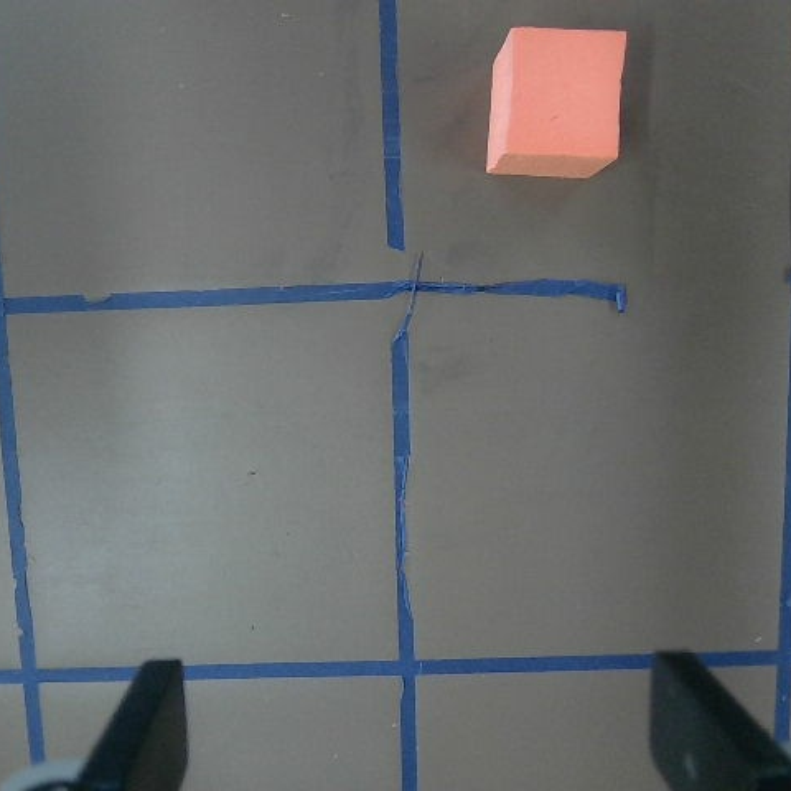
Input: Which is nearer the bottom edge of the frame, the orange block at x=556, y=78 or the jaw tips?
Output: the jaw tips
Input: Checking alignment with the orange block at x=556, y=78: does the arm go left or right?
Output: right
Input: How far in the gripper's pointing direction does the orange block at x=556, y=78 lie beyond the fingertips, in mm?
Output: 249
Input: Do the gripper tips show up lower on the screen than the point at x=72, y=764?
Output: no
